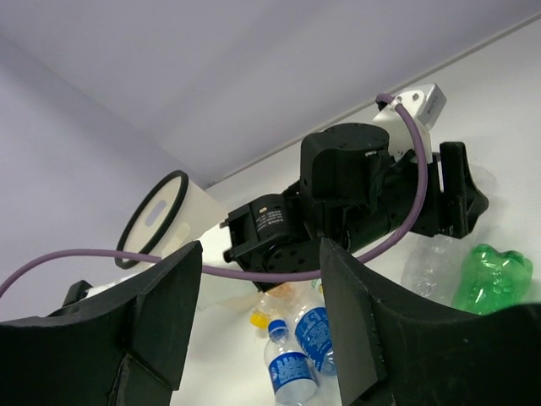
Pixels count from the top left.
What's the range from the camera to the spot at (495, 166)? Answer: I'd estimate 44.9cm.
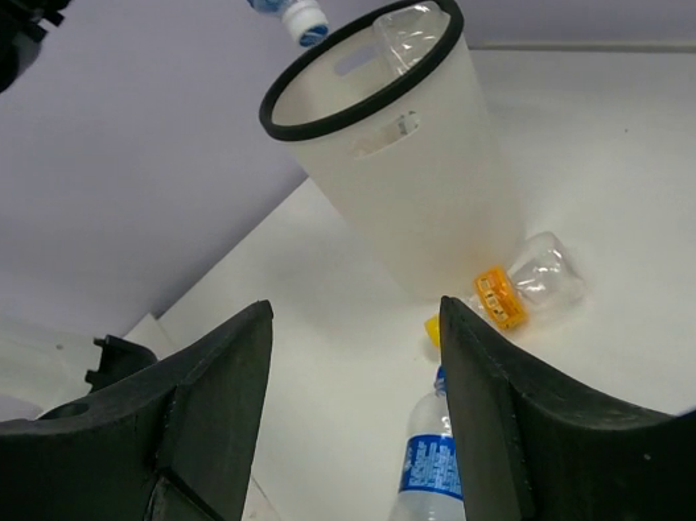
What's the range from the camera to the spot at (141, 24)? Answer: I'd estimate 68.9cm.
